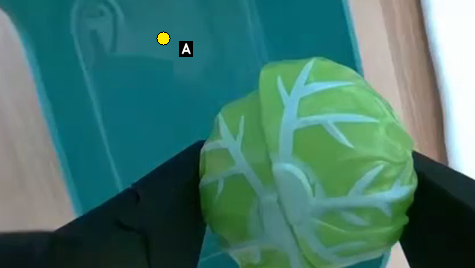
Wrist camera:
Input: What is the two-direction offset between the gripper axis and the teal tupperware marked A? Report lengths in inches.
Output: 2.2 in to the left, then 1.0 in up
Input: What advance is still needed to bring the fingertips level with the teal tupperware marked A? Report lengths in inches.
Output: 2.5 in
